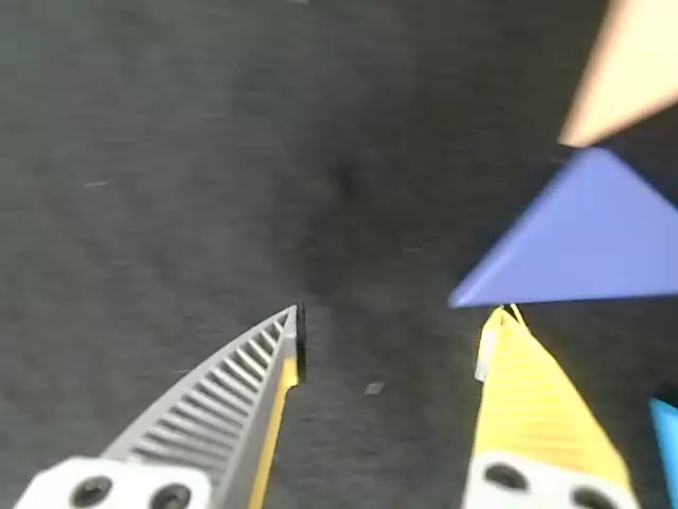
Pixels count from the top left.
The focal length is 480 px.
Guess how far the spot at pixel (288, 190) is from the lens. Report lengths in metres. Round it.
0.12 metres.
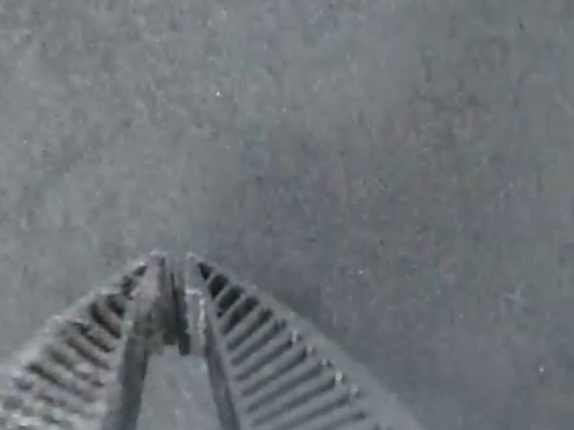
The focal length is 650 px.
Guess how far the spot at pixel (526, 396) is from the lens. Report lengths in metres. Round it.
0.15 metres.
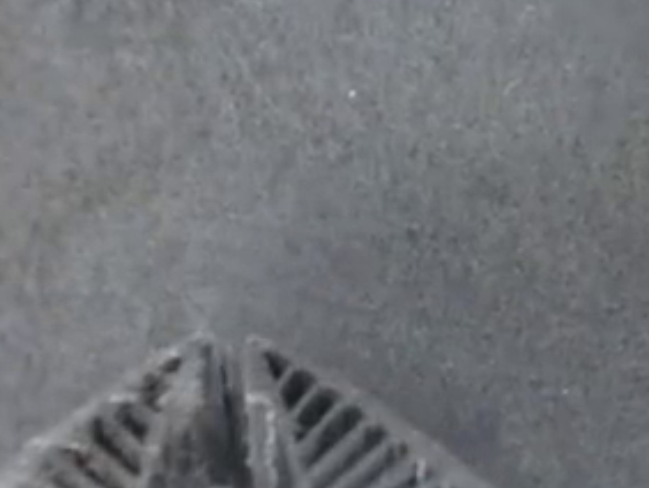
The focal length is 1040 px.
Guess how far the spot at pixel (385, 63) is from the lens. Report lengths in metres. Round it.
0.14 metres.
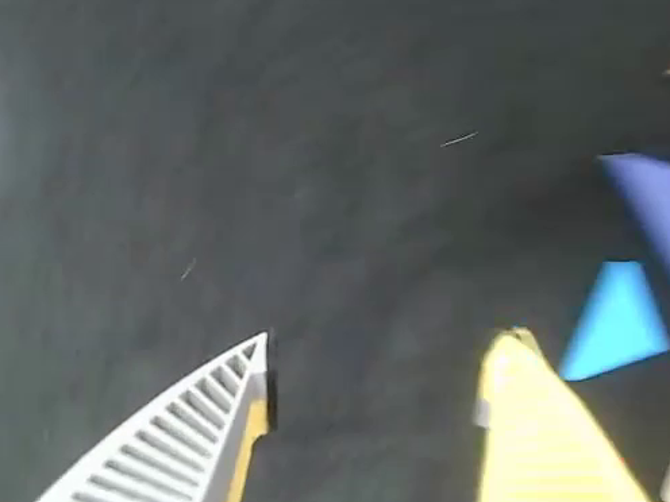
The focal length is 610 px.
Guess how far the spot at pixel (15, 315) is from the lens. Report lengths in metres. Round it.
0.23 metres.
